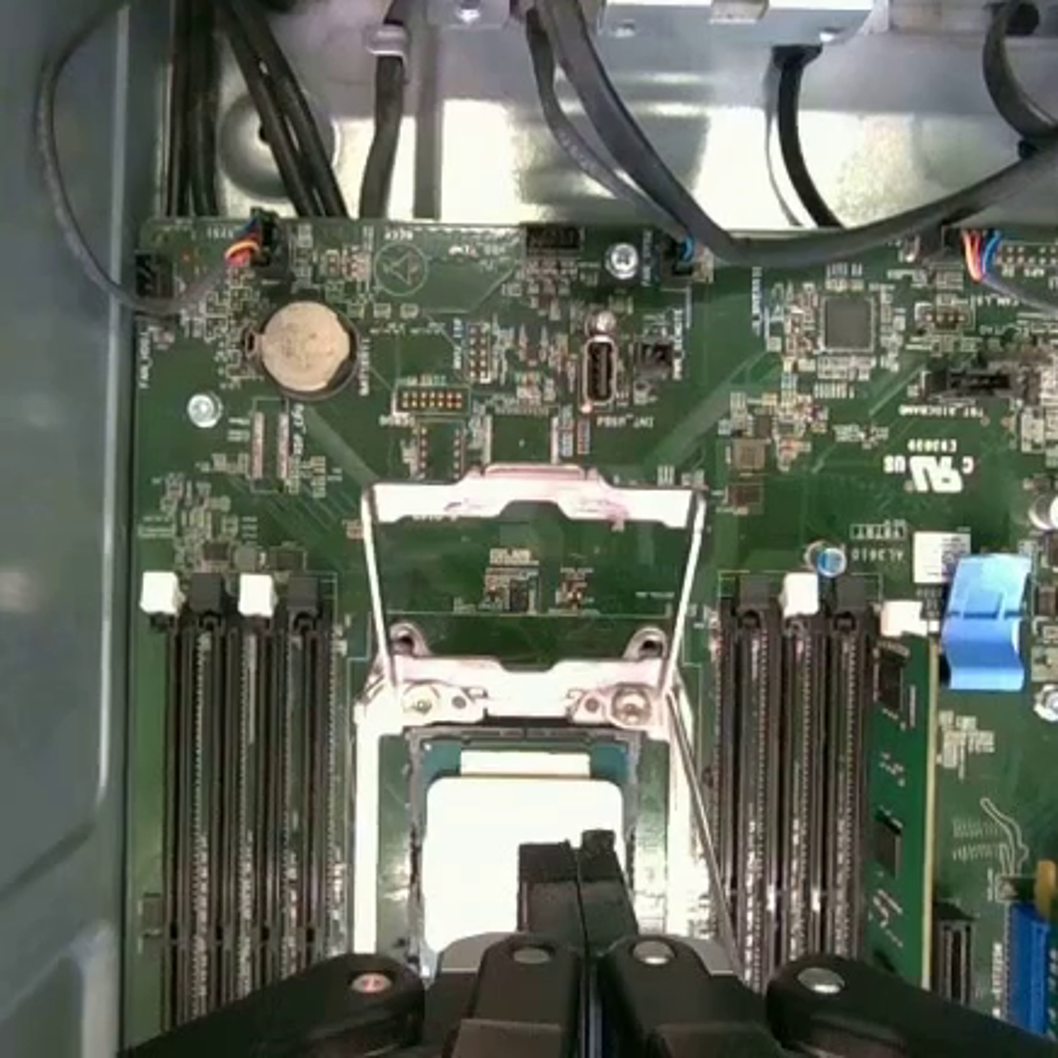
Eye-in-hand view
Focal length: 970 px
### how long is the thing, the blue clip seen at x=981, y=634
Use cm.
3 centimetres

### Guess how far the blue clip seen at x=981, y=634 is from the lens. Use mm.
215 millimetres

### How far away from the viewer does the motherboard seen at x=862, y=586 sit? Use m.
0.20 metres

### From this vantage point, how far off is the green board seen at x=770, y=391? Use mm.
219 millimetres

